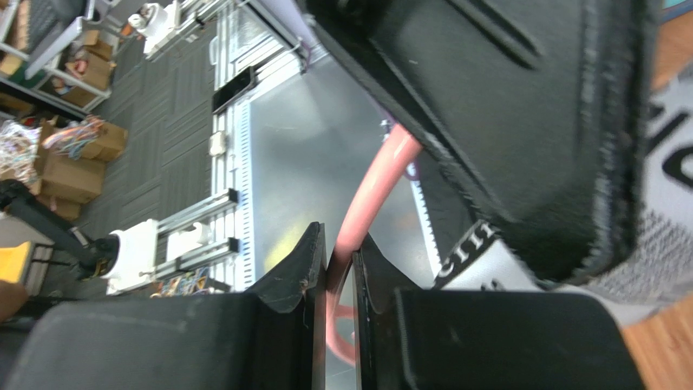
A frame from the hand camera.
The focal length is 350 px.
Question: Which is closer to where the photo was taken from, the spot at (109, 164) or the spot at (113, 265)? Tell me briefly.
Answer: Closer: the spot at (113, 265)

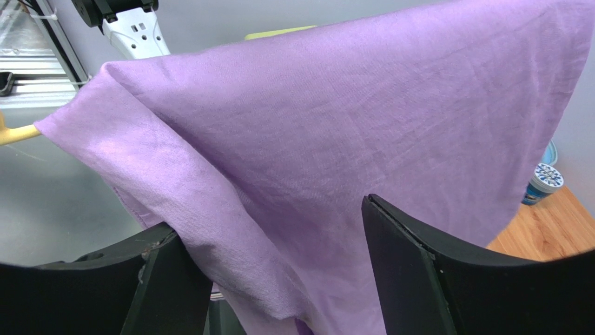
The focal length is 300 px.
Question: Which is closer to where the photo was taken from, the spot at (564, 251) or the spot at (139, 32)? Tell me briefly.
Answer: Closer: the spot at (139, 32)

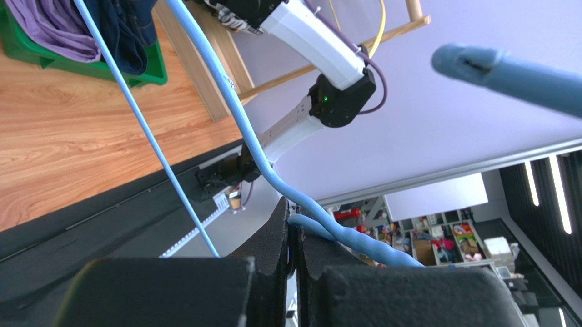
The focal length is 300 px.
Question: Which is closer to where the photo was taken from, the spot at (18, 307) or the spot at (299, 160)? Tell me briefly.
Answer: Closer: the spot at (18, 307)

